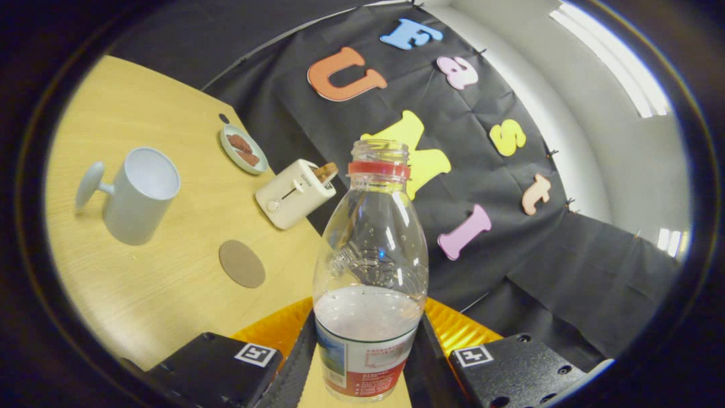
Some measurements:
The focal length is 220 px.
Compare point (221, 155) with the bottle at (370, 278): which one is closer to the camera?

the bottle at (370, 278)

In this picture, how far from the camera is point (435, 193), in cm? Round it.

~91 centimetres

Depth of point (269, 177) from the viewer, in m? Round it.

~0.71 metres

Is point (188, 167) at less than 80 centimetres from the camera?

yes

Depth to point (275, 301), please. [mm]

~340 millimetres

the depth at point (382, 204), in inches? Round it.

~4 inches

